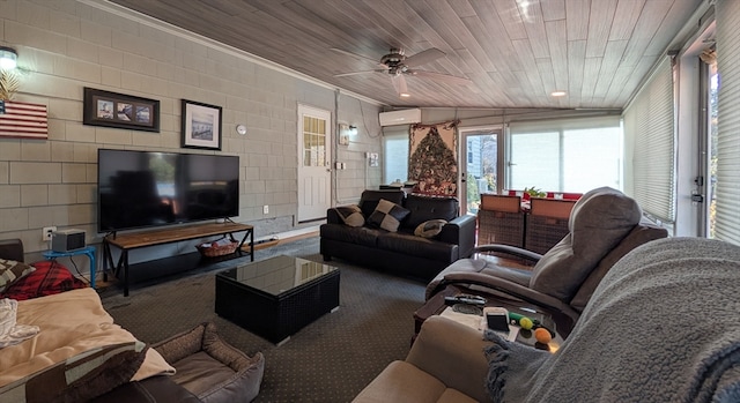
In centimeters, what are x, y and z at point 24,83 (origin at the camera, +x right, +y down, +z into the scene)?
(-306, -104, 270)

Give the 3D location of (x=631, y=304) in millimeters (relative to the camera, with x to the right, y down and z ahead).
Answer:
(466, 183, 542)

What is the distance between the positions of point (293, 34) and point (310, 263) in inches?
102

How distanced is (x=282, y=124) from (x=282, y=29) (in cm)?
187

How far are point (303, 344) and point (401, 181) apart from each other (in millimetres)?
5465

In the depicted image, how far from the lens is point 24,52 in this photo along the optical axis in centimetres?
269

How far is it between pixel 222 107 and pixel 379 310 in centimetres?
347

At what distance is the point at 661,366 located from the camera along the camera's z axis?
398mm

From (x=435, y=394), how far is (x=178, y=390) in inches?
32.6

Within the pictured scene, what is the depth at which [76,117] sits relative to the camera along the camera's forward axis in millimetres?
3018

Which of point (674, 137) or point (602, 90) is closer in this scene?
point (674, 137)

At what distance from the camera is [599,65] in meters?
3.19

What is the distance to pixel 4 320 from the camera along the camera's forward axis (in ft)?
4.37

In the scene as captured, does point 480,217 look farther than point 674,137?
Yes

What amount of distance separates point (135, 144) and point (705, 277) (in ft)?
14.5

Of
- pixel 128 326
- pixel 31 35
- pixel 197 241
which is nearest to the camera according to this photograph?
pixel 128 326

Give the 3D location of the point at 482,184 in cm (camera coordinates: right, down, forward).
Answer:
(236, -36, 638)

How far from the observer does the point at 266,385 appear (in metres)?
1.69

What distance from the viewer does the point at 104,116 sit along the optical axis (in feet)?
10.4

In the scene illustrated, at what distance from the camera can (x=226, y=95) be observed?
4258 millimetres

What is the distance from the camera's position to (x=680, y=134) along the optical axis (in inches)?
95.9

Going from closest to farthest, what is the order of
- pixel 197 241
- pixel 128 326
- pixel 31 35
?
pixel 128 326, pixel 31 35, pixel 197 241

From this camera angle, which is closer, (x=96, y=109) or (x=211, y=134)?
(x=96, y=109)
